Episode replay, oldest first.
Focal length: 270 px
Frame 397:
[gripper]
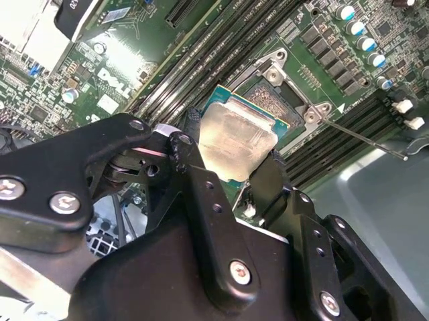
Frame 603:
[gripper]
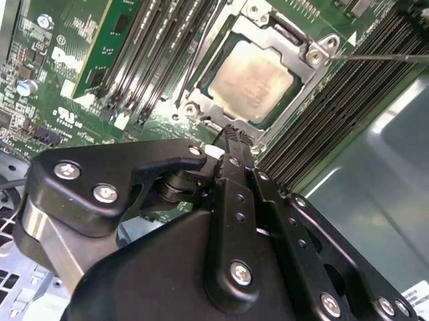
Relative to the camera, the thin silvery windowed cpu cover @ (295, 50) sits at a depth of 6 inches.
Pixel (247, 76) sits 6 inches from the camera.
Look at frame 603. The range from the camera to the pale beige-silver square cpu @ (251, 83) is 7 inches.
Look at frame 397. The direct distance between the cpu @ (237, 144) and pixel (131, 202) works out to 6 inches.
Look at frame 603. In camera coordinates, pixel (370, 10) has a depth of 6 inches.
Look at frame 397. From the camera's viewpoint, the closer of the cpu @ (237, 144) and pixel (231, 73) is the cpu @ (237, 144).
